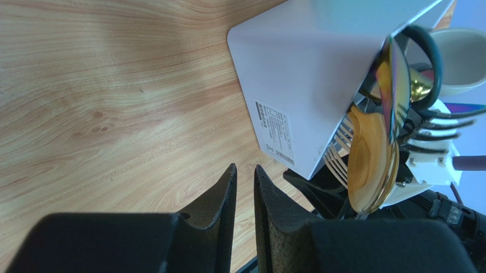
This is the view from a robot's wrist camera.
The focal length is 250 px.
sideways alignment to the white sticker near (275,134) ... 2.8 cm right
fingertips to the white sticker near (275,134) along approach axis ... 7.4 cm
the iridescent utensil near (393,79) left/right from fingers ... 7.3 cm right
the white tray near (308,62) forward distance from tips along the gripper's pointing direction ... 5.5 cm
lateral correction for the white tray near (308,62) ... Right
lens-to-iridescent utensil near (393,79) distance ... 12.0 cm
